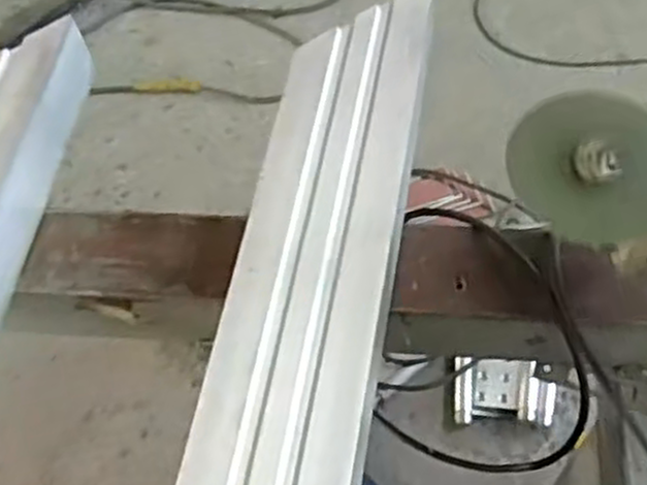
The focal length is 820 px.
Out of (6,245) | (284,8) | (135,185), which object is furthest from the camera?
(284,8)

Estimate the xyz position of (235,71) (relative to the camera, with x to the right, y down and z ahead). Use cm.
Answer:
(-14.4, -28.0, 135.2)

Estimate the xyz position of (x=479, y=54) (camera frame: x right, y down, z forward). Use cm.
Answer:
(25.9, -31.2, 135.7)

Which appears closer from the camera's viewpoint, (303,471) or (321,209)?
(303,471)

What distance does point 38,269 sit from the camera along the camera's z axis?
654 millimetres

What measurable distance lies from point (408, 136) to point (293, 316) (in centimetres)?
16.6

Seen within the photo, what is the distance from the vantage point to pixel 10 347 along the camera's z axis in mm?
1048

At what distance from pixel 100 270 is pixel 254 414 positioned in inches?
8.64

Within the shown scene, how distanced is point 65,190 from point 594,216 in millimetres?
895

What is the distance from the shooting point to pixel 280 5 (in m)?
1.43

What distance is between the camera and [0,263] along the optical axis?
621mm

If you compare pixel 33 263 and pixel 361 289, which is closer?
pixel 361 289

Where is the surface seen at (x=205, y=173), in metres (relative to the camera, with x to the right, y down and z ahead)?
(-0.176, -0.103, 1.236)

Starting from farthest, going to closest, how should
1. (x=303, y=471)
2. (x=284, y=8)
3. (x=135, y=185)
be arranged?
(x=284, y=8) → (x=135, y=185) → (x=303, y=471)

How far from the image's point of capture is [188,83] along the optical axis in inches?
52.51

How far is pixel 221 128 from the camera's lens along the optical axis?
1.28m

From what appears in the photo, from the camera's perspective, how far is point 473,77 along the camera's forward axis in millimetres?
1351

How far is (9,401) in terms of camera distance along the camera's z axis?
103.4cm

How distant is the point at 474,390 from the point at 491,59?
0.60 m

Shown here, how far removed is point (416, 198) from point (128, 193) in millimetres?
423

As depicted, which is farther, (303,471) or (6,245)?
(6,245)

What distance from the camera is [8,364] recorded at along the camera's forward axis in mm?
1045

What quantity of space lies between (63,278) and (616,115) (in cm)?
42.7
